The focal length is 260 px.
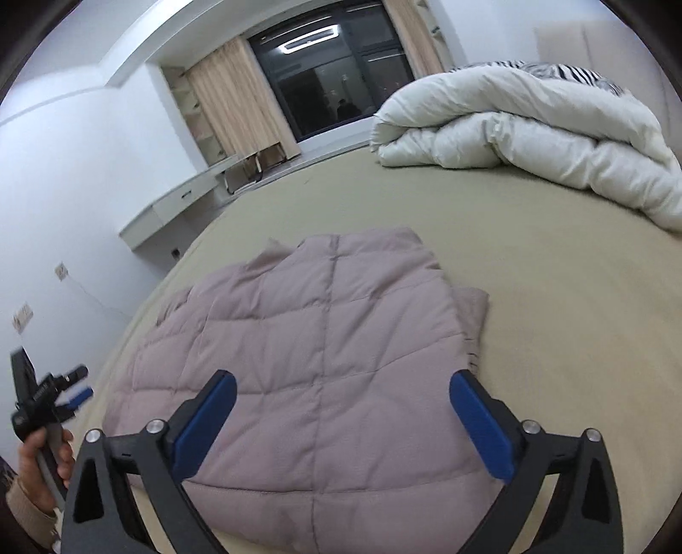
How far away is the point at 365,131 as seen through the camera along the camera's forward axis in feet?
8.502

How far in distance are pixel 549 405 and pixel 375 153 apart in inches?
35.34

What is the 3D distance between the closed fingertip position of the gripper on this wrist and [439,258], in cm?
26.7

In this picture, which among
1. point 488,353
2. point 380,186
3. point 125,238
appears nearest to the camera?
point 488,353

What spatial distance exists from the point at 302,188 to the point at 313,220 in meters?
0.385

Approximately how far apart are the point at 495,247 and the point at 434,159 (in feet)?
1.435

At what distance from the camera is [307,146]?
2.735 metres

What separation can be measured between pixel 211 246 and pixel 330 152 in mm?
1582

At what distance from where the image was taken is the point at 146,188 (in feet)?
5.716

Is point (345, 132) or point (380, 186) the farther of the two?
point (345, 132)

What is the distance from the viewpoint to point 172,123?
1.655 m

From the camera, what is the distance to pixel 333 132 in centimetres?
264.3

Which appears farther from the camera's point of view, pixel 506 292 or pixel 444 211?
pixel 444 211

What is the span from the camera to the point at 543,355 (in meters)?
0.180

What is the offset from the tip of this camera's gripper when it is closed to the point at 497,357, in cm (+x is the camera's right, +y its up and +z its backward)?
(14.1, -2.1, -7.4)

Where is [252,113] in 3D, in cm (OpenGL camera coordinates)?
(-101.8, 206.3, -231.7)

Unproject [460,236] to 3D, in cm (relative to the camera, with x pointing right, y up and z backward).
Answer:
(18.1, 8.9, -36.3)

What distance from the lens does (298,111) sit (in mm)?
2534

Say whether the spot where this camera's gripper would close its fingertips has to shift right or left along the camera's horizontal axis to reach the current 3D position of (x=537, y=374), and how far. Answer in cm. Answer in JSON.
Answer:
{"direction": "right", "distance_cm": 16.8}

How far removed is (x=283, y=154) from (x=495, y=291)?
300.4 cm

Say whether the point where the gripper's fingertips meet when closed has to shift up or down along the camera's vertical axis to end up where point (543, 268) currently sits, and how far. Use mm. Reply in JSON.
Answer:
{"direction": "up", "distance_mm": 69}

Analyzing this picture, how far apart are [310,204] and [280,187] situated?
492 millimetres

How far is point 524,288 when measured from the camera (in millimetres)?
245

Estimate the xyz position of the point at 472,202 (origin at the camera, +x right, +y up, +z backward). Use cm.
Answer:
(24.7, 17.6, -42.8)

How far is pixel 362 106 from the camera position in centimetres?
252.6

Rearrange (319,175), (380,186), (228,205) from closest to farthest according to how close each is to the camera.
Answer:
(380,186) < (319,175) < (228,205)

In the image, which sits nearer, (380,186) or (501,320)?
(501,320)
